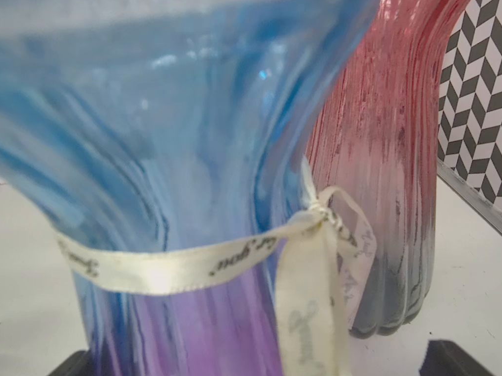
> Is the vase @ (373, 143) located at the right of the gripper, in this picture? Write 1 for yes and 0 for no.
1
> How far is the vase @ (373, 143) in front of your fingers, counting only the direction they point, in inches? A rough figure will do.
4
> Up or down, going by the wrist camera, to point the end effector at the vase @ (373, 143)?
up
